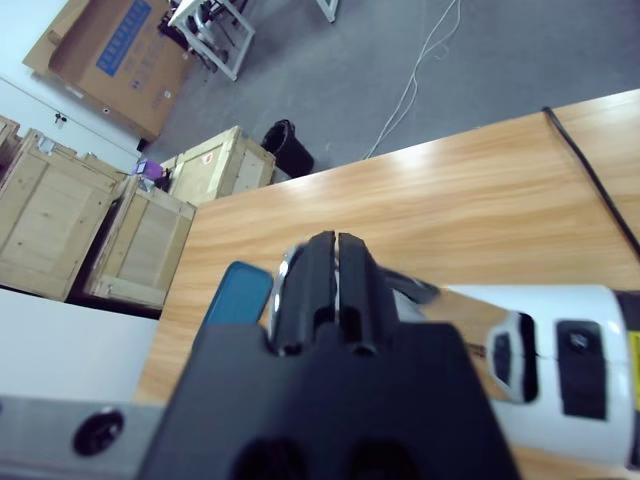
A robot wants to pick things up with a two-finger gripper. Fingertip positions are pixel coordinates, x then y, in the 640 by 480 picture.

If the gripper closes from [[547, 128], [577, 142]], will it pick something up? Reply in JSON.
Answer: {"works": false, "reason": "slips"}

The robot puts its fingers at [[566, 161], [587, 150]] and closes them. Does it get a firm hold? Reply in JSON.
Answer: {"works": true}

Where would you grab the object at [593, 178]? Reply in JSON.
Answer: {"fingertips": [[561, 156], [585, 146]]}

